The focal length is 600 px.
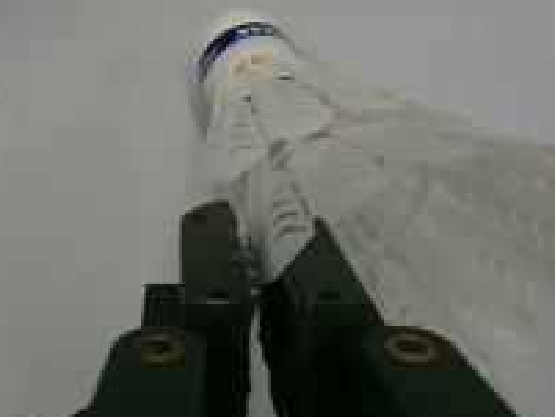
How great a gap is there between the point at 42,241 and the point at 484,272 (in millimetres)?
105

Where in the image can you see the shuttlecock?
[385,178]

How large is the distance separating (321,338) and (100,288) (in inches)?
3.40

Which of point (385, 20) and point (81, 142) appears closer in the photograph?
point (81, 142)

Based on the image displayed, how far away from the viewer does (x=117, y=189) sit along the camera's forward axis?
158 mm

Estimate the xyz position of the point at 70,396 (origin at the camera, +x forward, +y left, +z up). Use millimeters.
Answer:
(133, 48, -44)

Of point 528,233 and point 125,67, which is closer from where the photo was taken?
point 528,233

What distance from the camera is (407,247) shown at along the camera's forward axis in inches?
4.82

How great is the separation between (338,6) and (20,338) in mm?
132

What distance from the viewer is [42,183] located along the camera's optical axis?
15.8cm

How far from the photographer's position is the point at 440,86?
0.174m

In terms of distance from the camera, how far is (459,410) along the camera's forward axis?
0.060 metres

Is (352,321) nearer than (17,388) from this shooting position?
Yes

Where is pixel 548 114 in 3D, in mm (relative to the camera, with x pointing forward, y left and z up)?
(170, -71, 25)

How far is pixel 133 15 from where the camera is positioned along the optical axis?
18.5 cm

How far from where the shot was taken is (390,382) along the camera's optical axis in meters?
0.063

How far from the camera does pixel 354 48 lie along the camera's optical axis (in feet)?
0.591

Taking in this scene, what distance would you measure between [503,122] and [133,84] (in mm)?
103
